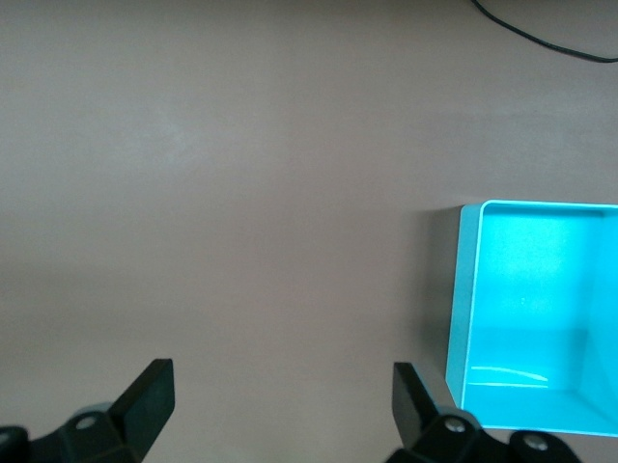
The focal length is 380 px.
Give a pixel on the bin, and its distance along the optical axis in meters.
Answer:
[462,299], 0.557 meters

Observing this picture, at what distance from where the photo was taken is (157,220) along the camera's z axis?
1.984ft

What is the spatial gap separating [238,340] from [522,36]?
2.127 ft

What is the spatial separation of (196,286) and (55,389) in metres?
0.321

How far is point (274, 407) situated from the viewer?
25.11 inches

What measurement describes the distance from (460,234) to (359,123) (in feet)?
0.766

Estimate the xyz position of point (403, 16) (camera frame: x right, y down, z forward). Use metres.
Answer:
(0.137, -0.323, 0.553)

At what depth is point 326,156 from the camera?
582mm

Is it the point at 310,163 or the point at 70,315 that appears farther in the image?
the point at 70,315

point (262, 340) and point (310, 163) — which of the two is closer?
point (310, 163)

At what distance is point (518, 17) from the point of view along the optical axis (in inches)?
21.54

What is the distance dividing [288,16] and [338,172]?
0.245 metres

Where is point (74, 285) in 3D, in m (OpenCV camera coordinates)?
(-0.399, 0.089, 0.624)

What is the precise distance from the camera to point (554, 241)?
0.587 metres

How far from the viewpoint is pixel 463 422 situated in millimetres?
104

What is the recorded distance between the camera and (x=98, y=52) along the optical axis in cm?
57.5

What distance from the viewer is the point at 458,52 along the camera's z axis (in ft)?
1.826
